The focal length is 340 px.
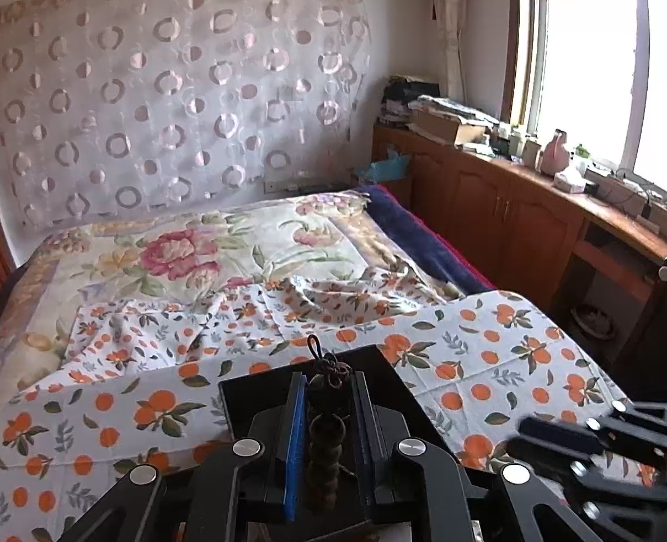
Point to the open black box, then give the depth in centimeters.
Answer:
(388, 375), 24.7 centimeters

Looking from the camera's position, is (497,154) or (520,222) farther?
(497,154)

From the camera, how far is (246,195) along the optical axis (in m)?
2.04

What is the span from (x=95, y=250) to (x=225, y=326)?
666 mm

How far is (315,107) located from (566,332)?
1848 millimetres

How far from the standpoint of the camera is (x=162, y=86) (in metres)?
1.48

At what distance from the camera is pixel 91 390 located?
0.846 ft

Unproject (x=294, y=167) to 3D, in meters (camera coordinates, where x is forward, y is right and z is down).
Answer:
(2.060, -0.240, -0.651)

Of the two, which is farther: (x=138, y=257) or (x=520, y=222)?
(x=520, y=222)

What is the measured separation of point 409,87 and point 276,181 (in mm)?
1031

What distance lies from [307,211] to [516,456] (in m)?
1.20

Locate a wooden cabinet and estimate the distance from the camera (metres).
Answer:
[523, 210], 1.281 metres

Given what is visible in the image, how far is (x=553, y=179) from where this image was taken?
4.260 feet

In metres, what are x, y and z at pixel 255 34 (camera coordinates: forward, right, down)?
(1.538, -0.426, -1.345)

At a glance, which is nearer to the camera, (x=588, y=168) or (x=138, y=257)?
(x=138, y=257)

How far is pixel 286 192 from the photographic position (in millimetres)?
2124

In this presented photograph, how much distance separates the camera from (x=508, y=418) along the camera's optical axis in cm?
26.5

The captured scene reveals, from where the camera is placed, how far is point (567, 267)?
3.736ft

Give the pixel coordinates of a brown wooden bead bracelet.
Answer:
(325, 441)

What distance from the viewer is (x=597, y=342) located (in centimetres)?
117.6
